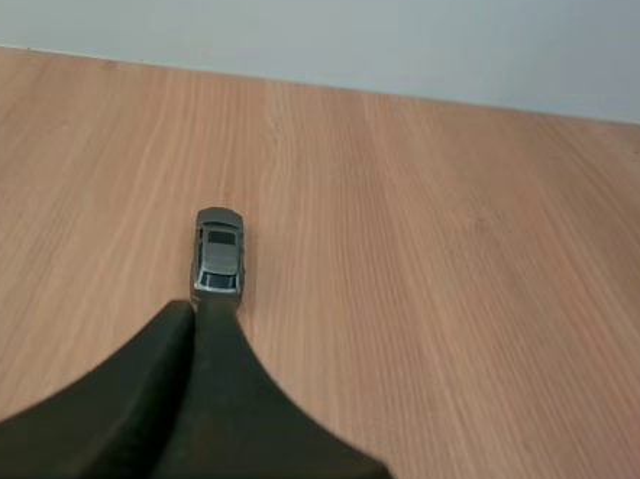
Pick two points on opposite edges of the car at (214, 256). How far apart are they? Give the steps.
Physical size: about 2.5 cm
Edges: (194, 256), (243, 256)
Size in pixels = 243 - 194 = 49 px
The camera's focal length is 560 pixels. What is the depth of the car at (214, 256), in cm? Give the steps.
Distance = focal length * physical size / size in pixels = 560 * 2.5 / 49 = 28.6 cm
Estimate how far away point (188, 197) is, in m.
0.345
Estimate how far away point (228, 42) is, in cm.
46.9
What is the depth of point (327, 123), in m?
0.439
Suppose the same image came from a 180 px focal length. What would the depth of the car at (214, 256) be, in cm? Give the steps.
Distance = focal length * physical size / size in pixels = 180 * 2.5 / 49 = 9.2 cm
